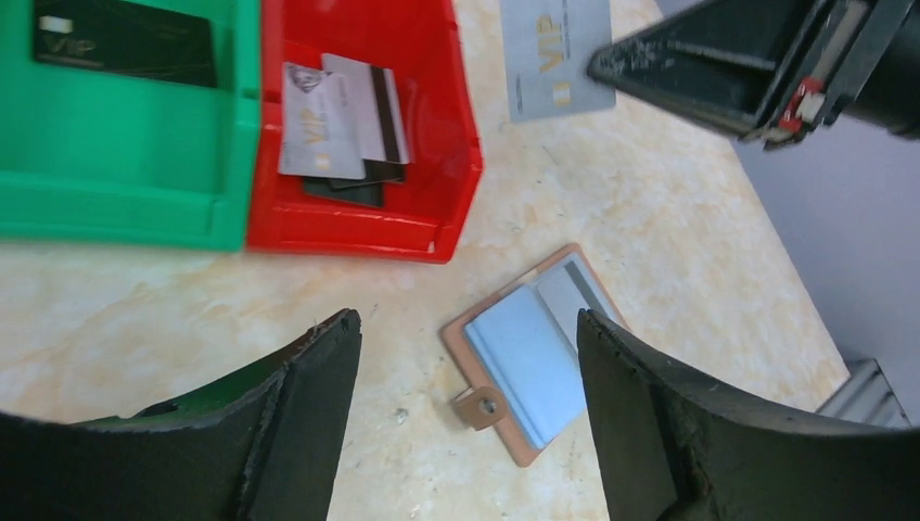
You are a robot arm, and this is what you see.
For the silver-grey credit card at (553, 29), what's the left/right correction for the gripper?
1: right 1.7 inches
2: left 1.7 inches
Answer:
1
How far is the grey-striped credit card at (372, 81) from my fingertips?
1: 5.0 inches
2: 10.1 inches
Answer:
2
